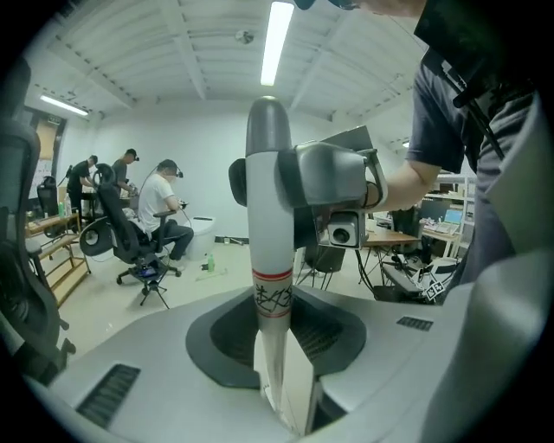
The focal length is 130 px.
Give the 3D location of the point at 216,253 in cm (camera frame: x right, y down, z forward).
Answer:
(-84.7, 54.3, 186.3)

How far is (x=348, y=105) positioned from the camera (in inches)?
73.79

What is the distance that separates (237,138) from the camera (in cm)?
201.7

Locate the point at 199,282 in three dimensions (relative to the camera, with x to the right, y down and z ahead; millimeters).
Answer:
(-754, 675, 1168)

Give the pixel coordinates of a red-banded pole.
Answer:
(264,208)

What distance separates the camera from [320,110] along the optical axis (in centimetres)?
218.5

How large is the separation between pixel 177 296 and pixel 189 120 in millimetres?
2686

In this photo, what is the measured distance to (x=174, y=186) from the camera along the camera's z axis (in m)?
1.950

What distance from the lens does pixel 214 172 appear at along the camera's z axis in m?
2.052

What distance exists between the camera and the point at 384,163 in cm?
269.0

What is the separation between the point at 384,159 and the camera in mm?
2686

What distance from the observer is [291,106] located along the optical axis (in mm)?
2019

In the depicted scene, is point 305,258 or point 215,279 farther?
point 305,258

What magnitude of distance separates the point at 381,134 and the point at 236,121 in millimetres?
3407

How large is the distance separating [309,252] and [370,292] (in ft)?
3.033

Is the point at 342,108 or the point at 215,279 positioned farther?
the point at 342,108

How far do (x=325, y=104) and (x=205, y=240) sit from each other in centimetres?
320.1

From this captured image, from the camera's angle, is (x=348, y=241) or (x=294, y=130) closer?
(x=348, y=241)
